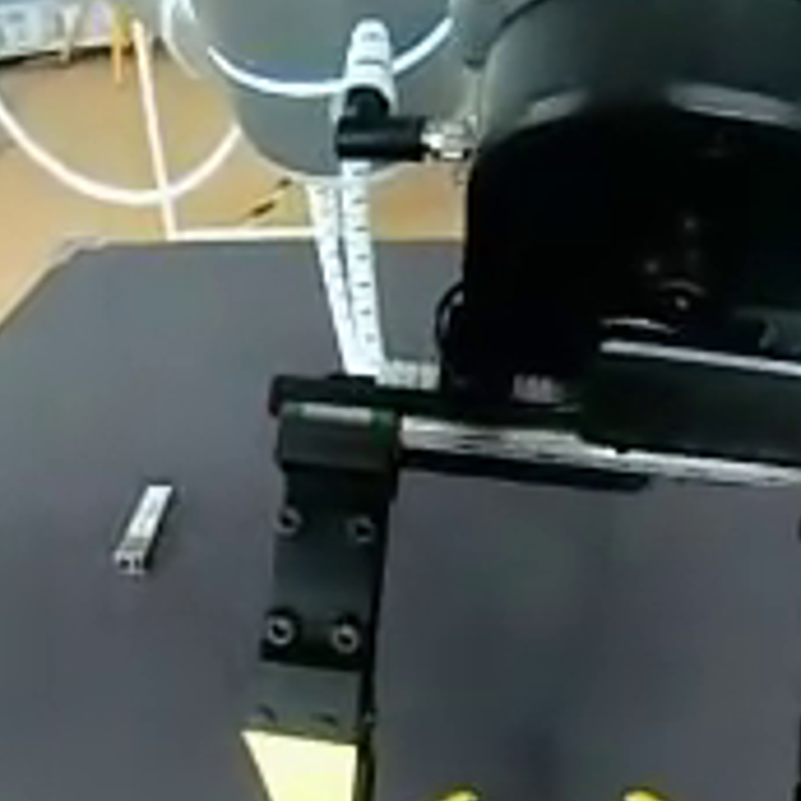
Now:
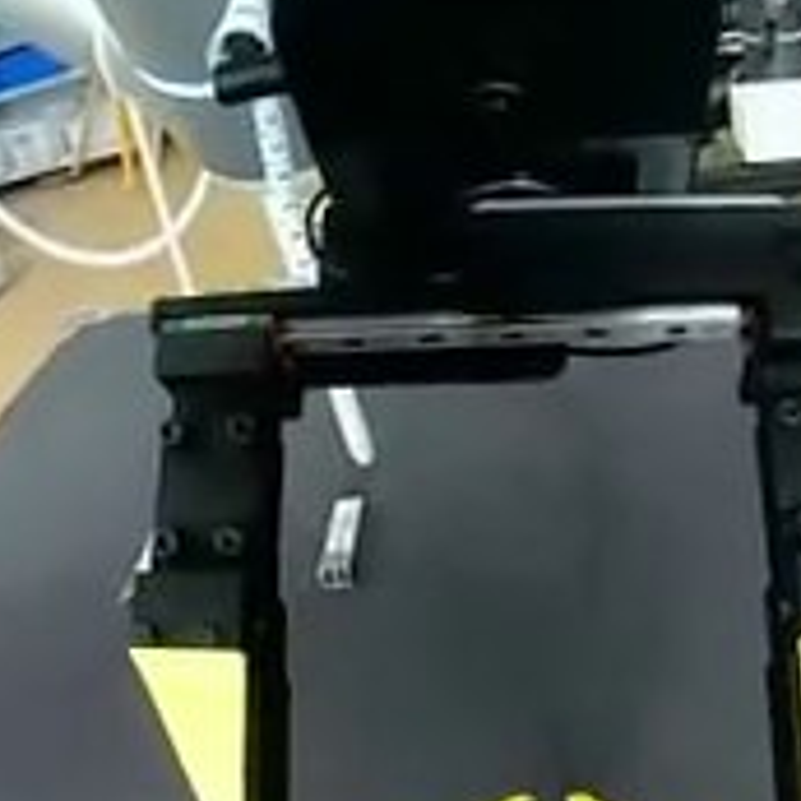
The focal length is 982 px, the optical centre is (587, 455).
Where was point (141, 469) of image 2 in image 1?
[132, 415]
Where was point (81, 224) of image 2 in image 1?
[69, 122]
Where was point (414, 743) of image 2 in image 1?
[395, 739]
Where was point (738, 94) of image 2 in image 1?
hidden
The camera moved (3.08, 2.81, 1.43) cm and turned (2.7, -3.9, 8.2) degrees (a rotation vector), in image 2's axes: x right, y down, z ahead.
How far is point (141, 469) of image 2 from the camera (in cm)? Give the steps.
Match in image 1: (132, 415)
Lens distortion: too large to triangulate
Depth by eye ≈ 50.6 cm
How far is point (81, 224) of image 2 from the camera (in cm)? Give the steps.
Match in image 1: (69, 122)
Lens distortion: too large to triangulate
Depth by eye ≈ 338.4 cm
